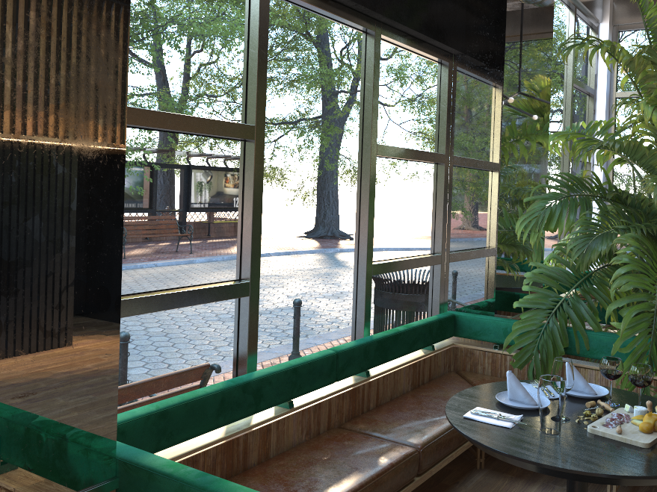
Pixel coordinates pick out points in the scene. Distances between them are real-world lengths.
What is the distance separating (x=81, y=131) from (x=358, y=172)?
6.87 ft

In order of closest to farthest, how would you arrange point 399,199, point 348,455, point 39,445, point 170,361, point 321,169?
point 39,445, point 170,361, point 348,455, point 321,169, point 399,199

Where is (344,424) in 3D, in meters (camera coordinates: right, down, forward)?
(0.08, 0.90, 3.43)

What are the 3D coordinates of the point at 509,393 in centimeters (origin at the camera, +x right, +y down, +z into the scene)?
(79, 64, 291)

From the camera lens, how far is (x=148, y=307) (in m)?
2.58

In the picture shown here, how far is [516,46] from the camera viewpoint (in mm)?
4459

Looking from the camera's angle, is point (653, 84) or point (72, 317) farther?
point (653, 84)

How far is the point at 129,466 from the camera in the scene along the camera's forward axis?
2029 millimetres

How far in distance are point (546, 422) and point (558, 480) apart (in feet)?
5.34

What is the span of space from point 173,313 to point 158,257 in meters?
0.24

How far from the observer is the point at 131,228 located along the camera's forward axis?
2559mm

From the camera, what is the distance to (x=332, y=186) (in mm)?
3575

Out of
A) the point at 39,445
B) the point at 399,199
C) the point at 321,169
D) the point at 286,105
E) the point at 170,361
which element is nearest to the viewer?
the point at 39,445

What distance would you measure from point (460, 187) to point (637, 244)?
4.08 ft

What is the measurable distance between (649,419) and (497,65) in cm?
263

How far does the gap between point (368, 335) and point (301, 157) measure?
1.16 metres

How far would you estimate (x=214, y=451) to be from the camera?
2.74 m

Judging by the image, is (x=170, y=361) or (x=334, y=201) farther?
(x=334, y=201)

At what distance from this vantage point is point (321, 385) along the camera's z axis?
329 centimetres

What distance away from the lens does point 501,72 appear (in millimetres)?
4327

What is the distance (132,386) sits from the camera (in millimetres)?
2632

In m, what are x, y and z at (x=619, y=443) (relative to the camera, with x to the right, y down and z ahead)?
(1.08, 0.73, 2.44)

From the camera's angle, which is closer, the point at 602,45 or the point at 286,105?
the point at 286,105
